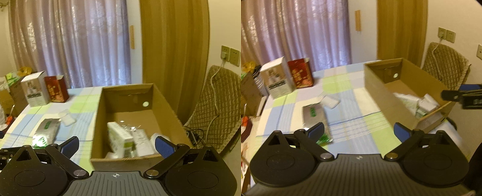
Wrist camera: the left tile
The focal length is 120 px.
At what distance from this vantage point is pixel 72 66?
5.103 ft

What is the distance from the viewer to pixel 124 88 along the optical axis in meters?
0.497

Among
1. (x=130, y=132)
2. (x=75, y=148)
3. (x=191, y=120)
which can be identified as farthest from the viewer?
(x=191, y=120)

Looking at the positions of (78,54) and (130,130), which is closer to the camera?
(130,130)

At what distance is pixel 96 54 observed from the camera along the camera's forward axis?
1.526 meters

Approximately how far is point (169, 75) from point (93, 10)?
4.021 feet

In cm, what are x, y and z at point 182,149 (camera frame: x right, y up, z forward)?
(4.6, -3.7, 7.8)

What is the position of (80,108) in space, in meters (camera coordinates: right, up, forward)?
(-0.202, -0.054, 0.604)

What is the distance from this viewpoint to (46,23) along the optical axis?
3.941 ft

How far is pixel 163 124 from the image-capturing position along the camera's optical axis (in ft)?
1.337

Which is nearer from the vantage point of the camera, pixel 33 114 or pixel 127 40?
pixel 33 114

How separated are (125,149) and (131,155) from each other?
0.074 feet

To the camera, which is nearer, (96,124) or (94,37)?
(96,124)

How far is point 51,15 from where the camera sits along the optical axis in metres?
1.151

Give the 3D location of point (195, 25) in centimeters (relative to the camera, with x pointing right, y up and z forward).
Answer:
(50.1, 49.5, 60.7)

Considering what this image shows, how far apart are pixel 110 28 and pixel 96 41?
0.242 metres

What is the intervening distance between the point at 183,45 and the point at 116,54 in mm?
968

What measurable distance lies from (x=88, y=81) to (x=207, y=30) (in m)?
1.535

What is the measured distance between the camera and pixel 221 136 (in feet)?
1.646

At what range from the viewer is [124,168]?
0.221 m

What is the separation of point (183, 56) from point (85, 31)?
121.7cm

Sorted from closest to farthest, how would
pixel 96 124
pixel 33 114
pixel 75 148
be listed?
pixel 75 148 → pixel 96 124 → pixel 33 114

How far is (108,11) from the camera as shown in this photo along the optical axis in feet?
4.076
